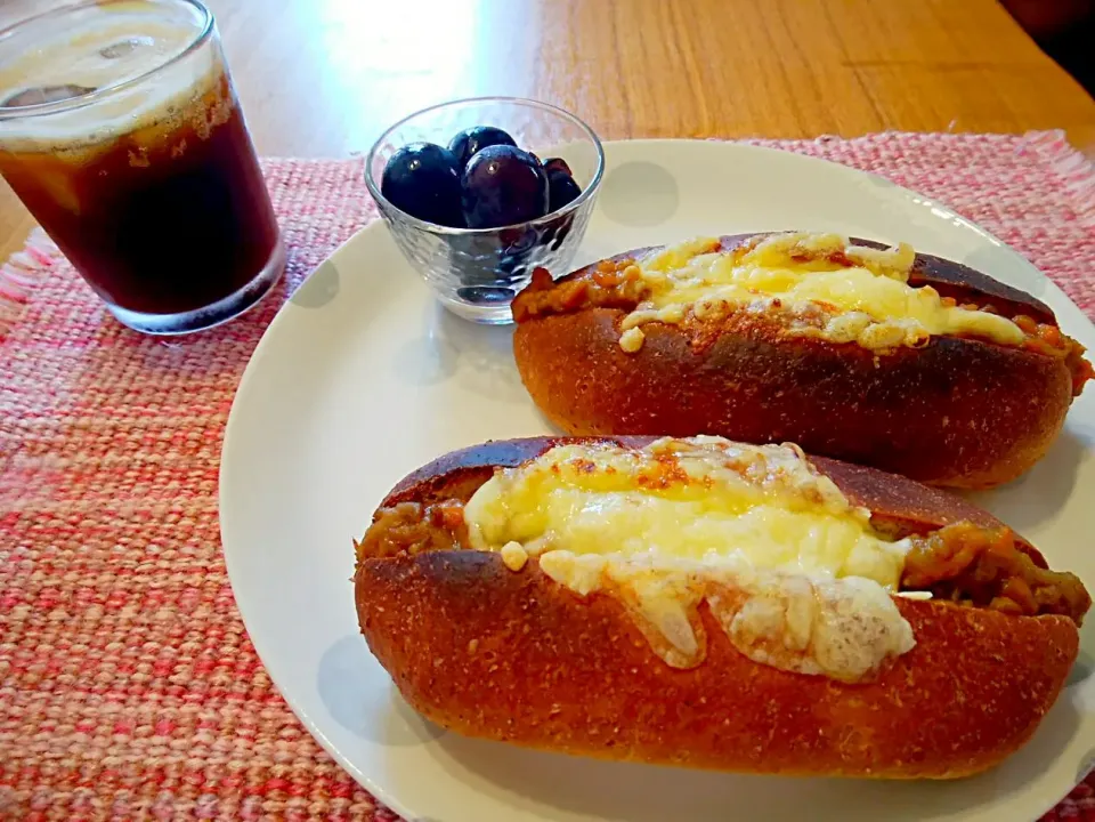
The glass rim at (495,230) and the curry filling at (729,551): which one is nearer to the camera?
=> Going with the curry filling.
20 cm — is the small glass bowl at (502,250) closer than that to the camera? (yes/no)
=> no
Compute the depth of the dark grape at (503,188) in camera coordinates. [cm]
=> About 33.0 cm from the camera.
Give an estimate of the distance between the curry filling at (729,551) and the small glass bowl at (502,250). [cm]
=> Looks like 12.6 cm.
closer to camera: point (302,510) or point (965,133)?
=> I'd say point (302,510).
